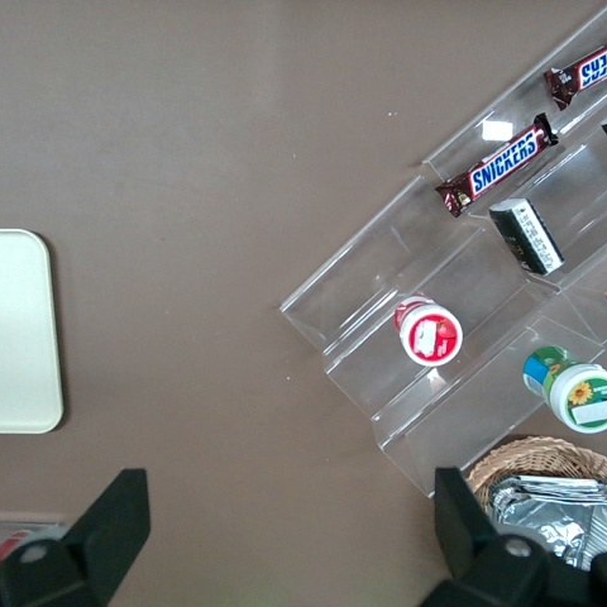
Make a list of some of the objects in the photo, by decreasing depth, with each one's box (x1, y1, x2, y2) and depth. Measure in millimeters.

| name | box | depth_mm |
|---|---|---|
| snickers candy bar | [436, 114, 558, 216] | 514 |
| small black box | [489, 199, 564, 276] | 432 |
| red white jar | [393, 295, 463, 367] | 408 |

